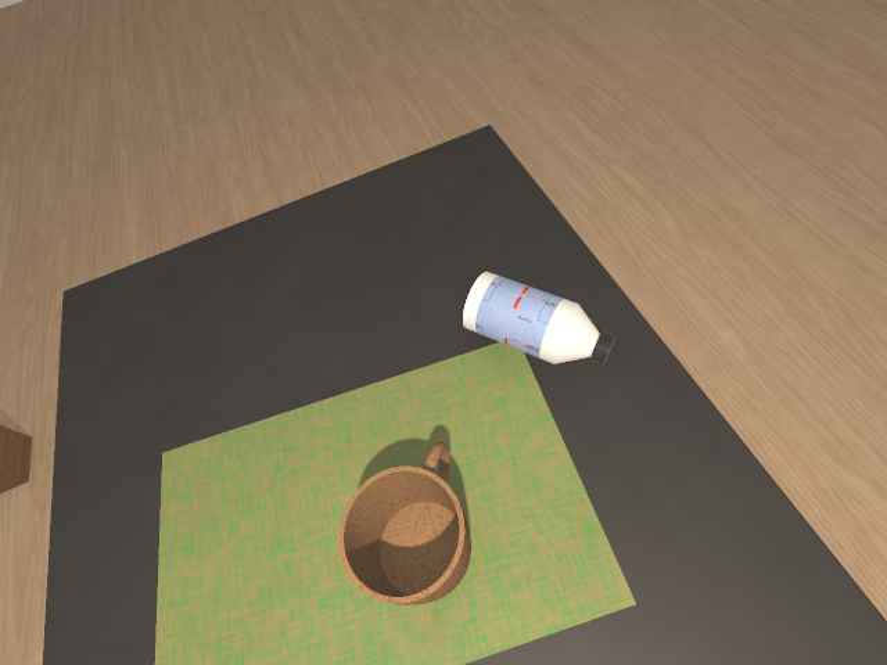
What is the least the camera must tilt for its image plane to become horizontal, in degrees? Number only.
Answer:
32
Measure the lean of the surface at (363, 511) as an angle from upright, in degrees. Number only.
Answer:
1
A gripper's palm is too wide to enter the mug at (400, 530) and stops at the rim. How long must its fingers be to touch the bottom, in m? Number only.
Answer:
0.09
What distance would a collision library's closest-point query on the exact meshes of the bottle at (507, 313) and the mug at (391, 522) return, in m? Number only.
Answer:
0.13
